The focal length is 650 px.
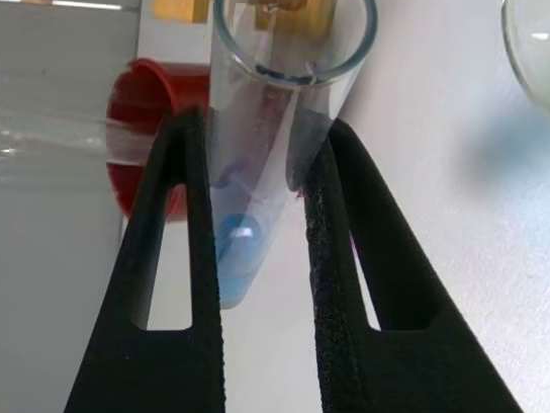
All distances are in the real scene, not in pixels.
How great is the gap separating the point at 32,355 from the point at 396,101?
1.282 feet

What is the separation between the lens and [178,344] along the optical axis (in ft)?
0.271

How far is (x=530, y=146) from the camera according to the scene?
25.6cm

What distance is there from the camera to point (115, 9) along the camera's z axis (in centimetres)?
47.7

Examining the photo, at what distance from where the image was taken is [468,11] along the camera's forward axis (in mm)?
269

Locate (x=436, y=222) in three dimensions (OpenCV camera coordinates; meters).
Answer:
(0.068, 0.006, 0.292)

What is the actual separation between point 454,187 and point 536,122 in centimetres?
4.5

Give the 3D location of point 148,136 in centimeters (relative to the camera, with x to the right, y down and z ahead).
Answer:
(-6.6, -3.7, 33.4)

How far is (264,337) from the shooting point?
400 millimetres

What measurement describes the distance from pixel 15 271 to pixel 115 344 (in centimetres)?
45.9

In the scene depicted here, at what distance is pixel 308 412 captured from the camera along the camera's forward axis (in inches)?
14.76

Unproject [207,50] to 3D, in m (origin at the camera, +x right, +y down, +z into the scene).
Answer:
(-0.045, -0.103, 0.421)

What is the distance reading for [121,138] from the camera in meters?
0.330

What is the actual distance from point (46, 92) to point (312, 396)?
0.283m

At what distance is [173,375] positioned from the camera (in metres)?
0.079

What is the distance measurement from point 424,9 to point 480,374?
23.4 cm

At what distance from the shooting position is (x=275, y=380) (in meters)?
0.395

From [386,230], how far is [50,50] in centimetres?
41.5
